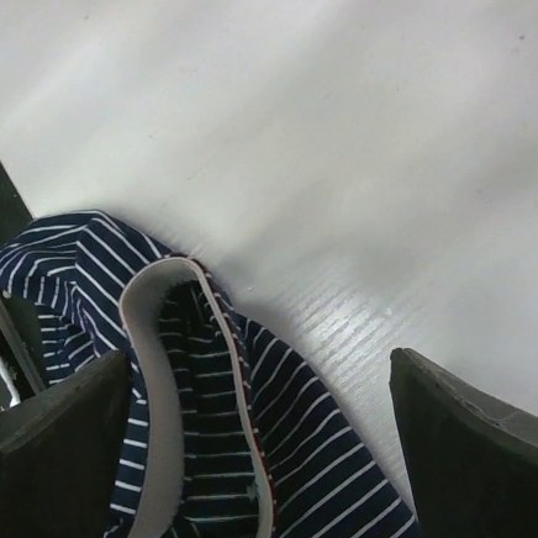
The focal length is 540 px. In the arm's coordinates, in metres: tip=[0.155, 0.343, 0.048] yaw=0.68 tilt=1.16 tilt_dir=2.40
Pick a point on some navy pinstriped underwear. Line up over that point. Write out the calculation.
Navy pinstriped underwear: at (237, 409)
Spot straight below the gripper: (294, 372)
Offset right in the image: about -0.021 m
Offset up in the image: about -0.011 m
Image right, in the arm's axes = (cos(yaw), sin(yaw)) = (cos(0.68), sin(0.68)) = (0.778, 0.629)
Image up, in the arm's axes = (-sin(yaw), cos(yaw)) = (-0.629, 0.778)
Move = offset right * image right + offset up * image up = -0.021 * (0.778, 0.629) + (-0.011) * (-0.629, 0.778) = (-0.009, -0.022) m
New position = tip + move = (0.155, 0.343) + (-0.009, -0.022) = (0.146, 0.321) m
Length of the move = sqrt((-0.009)^2 + (-0.022)^2) = 0.024 m
Lined up before the move (within 0.02 m)? 0.024 >= 0.02, so no
